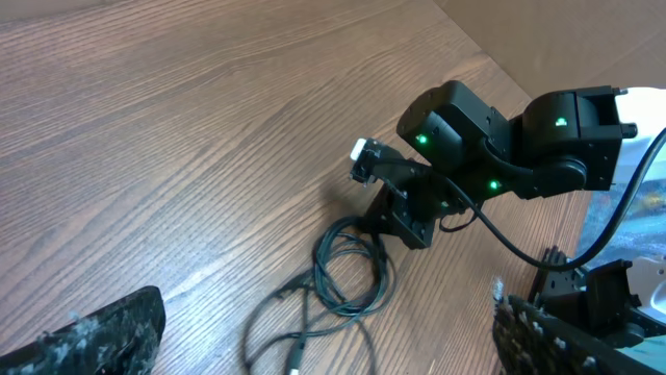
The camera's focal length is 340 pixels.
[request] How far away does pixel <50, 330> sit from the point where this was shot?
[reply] From the lens, pixel <50, 330> is about 11.5 inches away.
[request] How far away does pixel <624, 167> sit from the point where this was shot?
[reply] From the lens, pixel <624, 167> is about 10.6 inches away.
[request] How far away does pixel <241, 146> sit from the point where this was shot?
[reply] From the lens, pixel <241, 146> is about 17.8 inches away.
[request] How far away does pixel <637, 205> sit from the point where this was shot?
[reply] From the lens, pixel <637, 205> is about 33.8 inches away.
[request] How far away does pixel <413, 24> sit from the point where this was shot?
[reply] From the lens, pixel <413, 24> is about 31.0 inches away.
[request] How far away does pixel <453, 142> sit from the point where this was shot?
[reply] From the lens, pixel <453, 142> is about 11.9 inches away.
